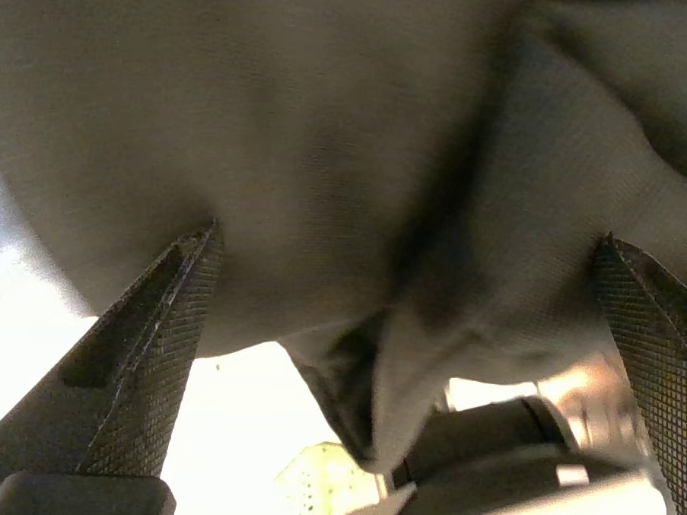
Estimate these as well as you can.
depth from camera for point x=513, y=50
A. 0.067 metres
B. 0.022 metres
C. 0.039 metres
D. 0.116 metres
D.
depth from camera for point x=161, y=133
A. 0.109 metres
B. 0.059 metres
A.
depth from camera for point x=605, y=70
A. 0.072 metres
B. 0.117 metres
B.
